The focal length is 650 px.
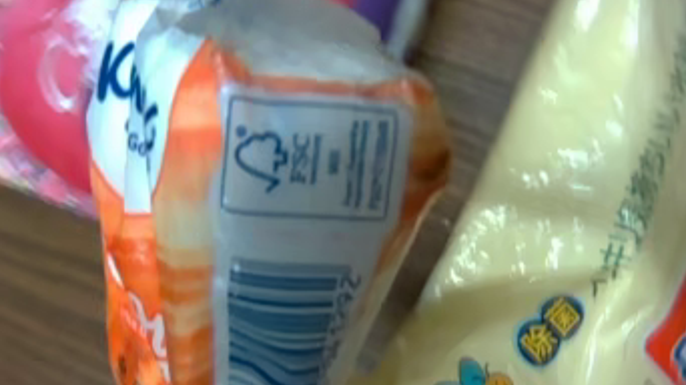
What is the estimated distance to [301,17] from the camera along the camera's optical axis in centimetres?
7.8

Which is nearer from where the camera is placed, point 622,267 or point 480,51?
point 622,267

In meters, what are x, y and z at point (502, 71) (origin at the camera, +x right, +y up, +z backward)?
(0.045, 0.035, -0.196)

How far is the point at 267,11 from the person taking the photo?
0.253ft

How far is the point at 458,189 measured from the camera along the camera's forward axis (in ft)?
0.652

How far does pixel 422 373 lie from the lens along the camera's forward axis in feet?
0.542

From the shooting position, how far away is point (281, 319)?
2.59 inches

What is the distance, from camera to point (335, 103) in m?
0.062

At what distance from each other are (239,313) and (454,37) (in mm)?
153

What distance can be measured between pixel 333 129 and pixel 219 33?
0.062 ft

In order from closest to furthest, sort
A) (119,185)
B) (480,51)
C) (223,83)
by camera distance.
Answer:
(223,83) → (119,185) → (480,51)

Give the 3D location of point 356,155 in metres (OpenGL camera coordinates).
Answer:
(0.001, 0.004, -0.063)

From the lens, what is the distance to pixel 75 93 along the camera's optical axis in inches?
6.49

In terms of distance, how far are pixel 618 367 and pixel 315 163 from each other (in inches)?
5.26

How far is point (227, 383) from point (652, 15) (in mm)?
139

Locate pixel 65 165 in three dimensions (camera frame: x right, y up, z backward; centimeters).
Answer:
(-7.7, 0.8, -17.1)

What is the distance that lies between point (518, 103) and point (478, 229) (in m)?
0.036

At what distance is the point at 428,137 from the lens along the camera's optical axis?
0.217ft

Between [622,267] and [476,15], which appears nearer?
[622,267]

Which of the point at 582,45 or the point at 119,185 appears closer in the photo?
the point at 119,185

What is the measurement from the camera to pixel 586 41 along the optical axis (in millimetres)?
172

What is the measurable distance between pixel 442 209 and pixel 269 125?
14.4 cm

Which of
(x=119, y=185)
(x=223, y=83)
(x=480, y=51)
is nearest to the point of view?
(x=223, y=83)
